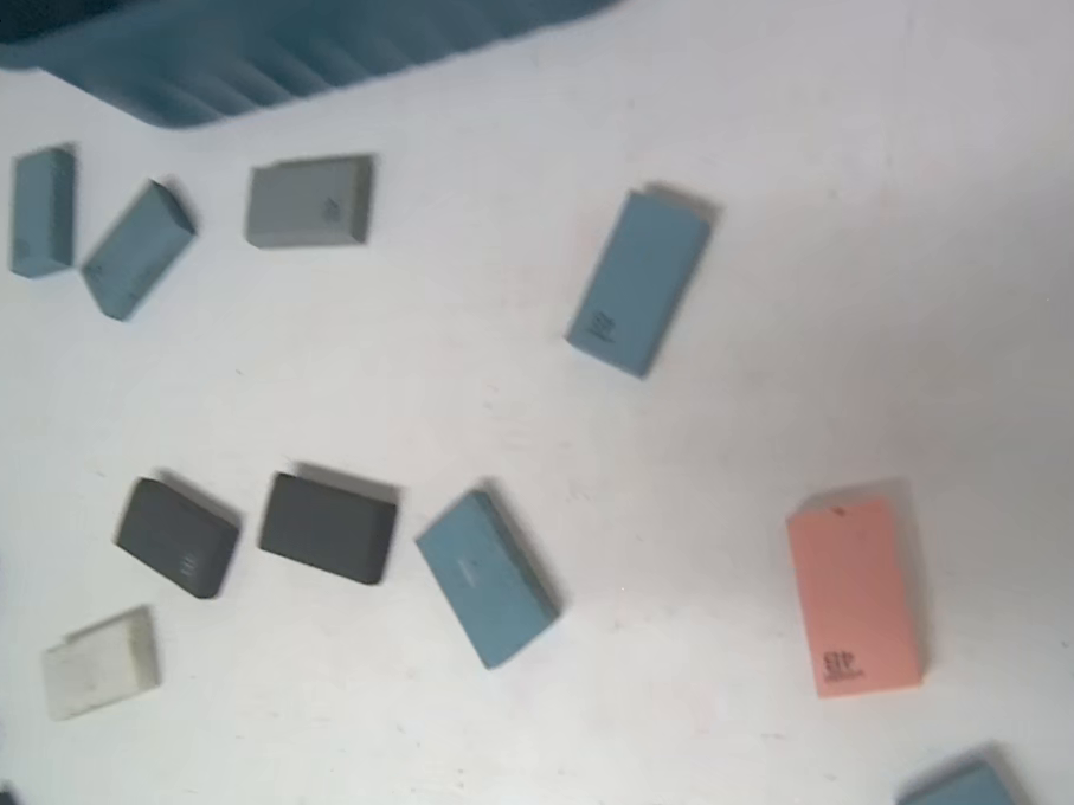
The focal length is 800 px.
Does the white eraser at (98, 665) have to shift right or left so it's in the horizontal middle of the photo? Right.
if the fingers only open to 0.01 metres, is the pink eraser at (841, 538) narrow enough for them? No.
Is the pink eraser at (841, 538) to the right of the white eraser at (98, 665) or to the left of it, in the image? Right.
